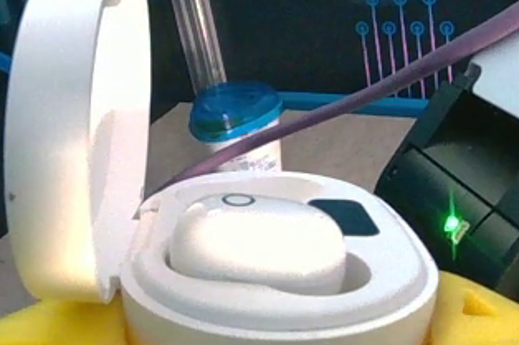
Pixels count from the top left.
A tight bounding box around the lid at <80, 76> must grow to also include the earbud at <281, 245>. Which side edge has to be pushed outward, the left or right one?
right

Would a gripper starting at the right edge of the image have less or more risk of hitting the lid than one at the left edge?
less

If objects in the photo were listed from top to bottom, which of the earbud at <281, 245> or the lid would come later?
the earbud

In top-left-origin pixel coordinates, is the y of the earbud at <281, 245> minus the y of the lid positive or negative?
positive

